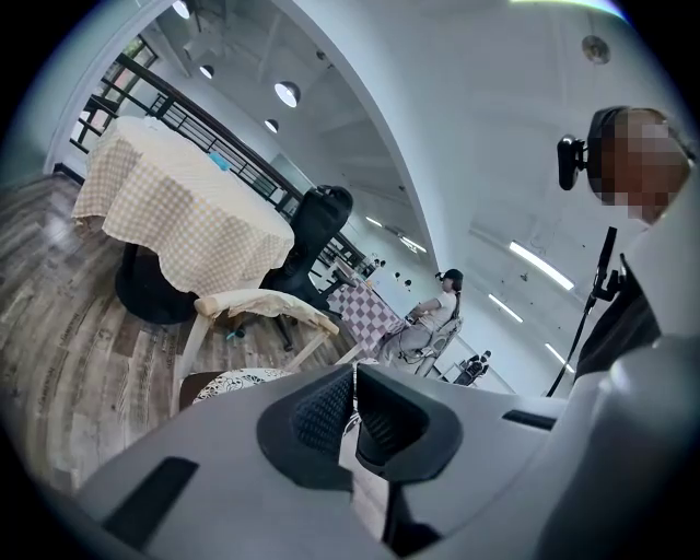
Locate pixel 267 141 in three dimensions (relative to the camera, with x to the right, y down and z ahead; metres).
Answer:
(-2.810, -4.614, 4.082)

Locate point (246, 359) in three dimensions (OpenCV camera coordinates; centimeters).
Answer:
(-65.9, 47.6, 86.7)

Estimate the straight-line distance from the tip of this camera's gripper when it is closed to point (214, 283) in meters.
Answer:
0.593

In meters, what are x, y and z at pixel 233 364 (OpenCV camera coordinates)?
(-0.682, 0.470, 0.764)

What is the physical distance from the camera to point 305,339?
5.009 ft

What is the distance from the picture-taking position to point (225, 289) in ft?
1.610

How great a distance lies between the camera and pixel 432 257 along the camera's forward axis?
3589mm

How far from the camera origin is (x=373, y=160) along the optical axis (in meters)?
3.666

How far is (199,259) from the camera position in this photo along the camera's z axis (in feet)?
1.187

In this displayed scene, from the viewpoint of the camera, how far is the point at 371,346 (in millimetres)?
1321

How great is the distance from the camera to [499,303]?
371.0 centimetres

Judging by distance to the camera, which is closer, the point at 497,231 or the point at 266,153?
the point at 497,231

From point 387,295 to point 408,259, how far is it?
412.7 centimetres

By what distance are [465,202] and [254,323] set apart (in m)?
3.998

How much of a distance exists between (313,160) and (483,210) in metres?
5.212

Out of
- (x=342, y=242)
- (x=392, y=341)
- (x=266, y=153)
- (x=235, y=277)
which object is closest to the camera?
(x=235, y=277)

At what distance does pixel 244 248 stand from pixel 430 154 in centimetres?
258.9

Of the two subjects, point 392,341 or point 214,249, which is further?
point 392,341

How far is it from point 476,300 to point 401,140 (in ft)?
16.667

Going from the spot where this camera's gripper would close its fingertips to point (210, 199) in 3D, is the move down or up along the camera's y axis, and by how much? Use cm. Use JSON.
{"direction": "up", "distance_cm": 26.3}

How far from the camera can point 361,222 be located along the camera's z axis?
6017 millimetres

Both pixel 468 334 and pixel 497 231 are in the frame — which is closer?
pixel 497 231

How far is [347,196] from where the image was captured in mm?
913

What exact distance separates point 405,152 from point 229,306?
2.285 metres

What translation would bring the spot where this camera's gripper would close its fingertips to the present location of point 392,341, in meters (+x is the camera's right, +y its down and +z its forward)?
(0.395, 0.567, 1.538)

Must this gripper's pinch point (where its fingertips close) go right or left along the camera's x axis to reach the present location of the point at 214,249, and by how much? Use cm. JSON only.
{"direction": "left", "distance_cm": 41.6}

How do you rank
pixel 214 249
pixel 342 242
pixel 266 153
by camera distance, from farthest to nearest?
pixel 266 153
pixel 342 242
pixel 214 249
